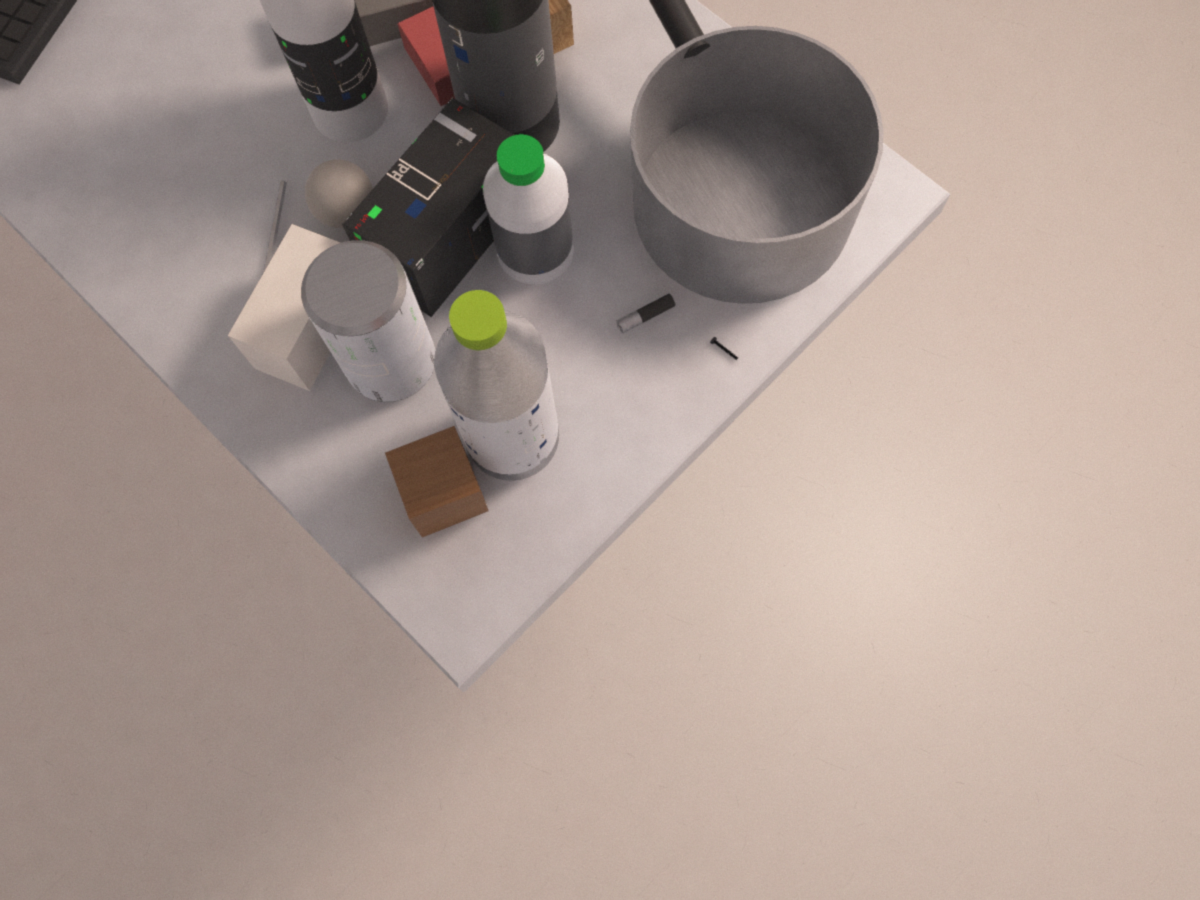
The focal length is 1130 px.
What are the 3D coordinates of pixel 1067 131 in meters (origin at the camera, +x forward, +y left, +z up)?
(1.762, -0.731, 0.498)

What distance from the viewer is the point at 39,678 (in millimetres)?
1529

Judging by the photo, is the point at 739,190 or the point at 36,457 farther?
the point at 36,457

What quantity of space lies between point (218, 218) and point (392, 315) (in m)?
0.246

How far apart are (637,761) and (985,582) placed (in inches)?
20.97

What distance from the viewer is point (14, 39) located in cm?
89.2

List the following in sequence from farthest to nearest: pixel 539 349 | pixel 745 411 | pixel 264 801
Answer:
pixel 745 411
pixel 264 801
pixel 539 349

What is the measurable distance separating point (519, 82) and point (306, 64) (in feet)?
0.494

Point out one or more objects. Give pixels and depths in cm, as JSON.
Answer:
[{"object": "bottle", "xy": [529, 211], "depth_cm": 74.3}, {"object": "block", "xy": [282, 315], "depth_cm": 76.4}]

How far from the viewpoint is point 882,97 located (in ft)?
5.872

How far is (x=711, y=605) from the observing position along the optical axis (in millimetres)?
1539

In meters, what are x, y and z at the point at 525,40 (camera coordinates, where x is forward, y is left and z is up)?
(0.740, 0.049, 0.269)

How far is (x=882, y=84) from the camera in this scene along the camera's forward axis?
1.797 m

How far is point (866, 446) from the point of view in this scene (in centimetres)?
160.6

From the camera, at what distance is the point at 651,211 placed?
0.771 meters

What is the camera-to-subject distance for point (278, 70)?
89.7cm

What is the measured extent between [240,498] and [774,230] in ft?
3.368

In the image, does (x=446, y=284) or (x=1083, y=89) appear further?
(x=1083, y=89)
